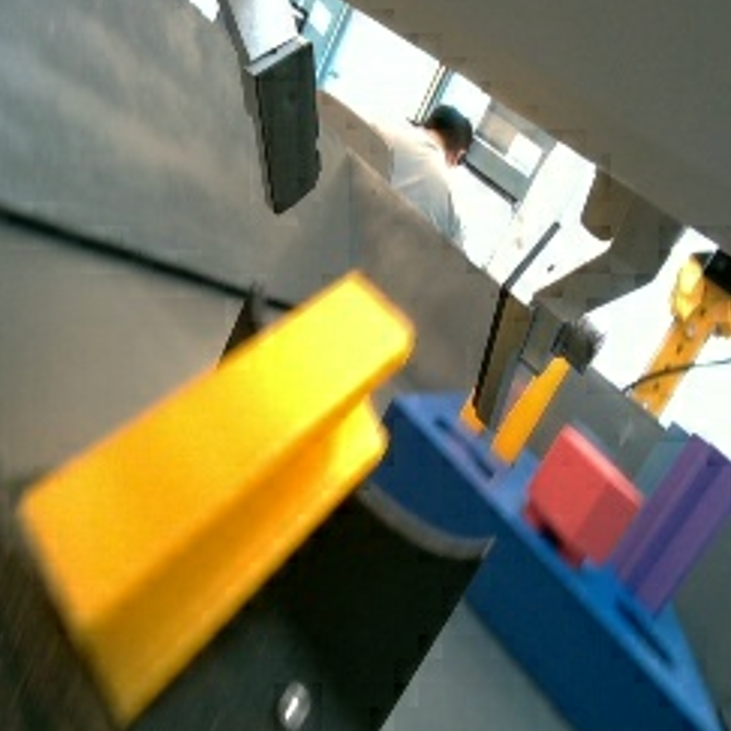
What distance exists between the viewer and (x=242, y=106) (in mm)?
475

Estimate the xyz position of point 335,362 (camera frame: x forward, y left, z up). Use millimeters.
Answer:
(131, 8, 1)

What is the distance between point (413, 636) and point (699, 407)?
8.504ft

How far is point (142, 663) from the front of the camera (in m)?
0.117

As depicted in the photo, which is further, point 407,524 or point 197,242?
point 197,242

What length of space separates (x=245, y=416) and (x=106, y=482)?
0.032 meters

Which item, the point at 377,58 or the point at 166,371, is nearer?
the point at 166,371

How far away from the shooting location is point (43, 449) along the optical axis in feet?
0.564

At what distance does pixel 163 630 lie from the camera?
12.1 cm

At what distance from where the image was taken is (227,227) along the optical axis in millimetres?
425

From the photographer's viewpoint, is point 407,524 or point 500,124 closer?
point 407,524

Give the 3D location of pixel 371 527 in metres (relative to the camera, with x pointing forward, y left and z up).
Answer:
(0.163, -0.002, -0.042)

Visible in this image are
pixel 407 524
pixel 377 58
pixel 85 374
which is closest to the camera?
pixel 407 524

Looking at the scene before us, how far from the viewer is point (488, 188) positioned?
2.844m

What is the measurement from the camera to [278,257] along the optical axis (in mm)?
491

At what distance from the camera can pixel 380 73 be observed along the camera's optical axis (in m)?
3.190

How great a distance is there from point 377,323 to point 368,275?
51.9 cm

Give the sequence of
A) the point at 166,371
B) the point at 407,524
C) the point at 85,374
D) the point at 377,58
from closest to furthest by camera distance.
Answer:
the point at 407,524 → the point at 85,374 → the point at 166,371 → the point at 377,58

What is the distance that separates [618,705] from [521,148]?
287.2 centimetres

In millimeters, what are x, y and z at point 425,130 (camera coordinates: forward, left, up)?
(1931, -247, 724)

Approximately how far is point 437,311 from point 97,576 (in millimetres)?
554

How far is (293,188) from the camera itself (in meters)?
0.163
